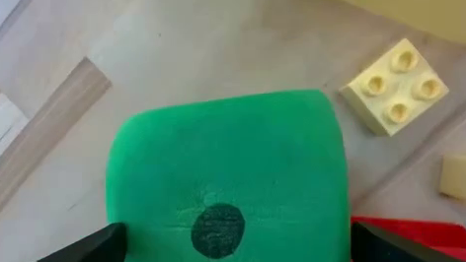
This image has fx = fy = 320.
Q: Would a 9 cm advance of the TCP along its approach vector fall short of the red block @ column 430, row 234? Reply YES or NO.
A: NO
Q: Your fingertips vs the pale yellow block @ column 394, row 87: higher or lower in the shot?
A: lower
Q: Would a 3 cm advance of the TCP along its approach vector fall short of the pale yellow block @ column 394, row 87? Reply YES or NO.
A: YES
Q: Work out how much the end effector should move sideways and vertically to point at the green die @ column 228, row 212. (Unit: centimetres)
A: left: 0.5 cm; up: 1.1 cm
